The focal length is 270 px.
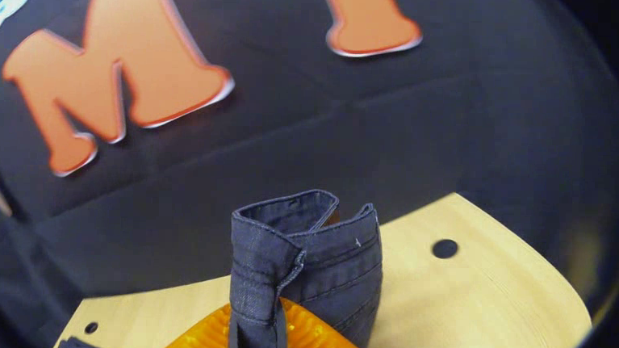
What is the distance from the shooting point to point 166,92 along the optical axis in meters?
0.297

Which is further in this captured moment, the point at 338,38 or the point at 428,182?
the point at 428,182

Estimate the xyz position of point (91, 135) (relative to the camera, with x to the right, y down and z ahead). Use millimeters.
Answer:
(-331, -78, 291)

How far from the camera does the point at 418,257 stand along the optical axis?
0.418 meters

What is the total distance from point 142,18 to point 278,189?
1.227ft

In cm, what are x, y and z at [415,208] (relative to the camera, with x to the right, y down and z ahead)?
(24.4, 8.3, 55.0)

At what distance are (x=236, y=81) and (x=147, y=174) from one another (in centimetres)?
22.1

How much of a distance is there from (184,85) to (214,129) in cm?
8.7

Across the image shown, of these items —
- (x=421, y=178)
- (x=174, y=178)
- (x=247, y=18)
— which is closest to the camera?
(x=247, y=18)

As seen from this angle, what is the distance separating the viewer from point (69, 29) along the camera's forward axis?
0.192m

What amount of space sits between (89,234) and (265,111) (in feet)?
1.548

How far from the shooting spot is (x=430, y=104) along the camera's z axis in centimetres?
45.8

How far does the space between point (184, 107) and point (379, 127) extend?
32.2cm

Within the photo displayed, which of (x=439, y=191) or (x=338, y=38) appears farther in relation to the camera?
(x=439, y=191)

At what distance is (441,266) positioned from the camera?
37.8 centimetres

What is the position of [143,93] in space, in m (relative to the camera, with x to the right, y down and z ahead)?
(-0.220, -0.134, 0.286)

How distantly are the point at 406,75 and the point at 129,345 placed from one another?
0.771 m

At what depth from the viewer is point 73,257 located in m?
0.397

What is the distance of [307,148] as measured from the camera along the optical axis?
416mm

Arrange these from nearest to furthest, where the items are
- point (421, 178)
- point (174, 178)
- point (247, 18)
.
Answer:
1. point (247, 18)
2. point (174, 178)
3. point (421, 178)

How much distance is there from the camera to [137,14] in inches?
8.92

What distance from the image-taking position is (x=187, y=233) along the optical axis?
0.432 meters

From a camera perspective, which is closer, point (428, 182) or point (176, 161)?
point (176, 161)
